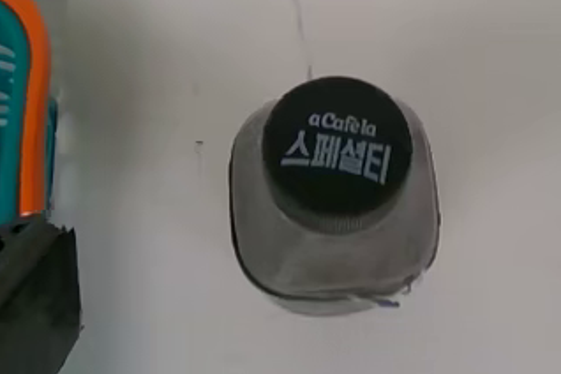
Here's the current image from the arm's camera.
the round dark cap real width:
4 cm
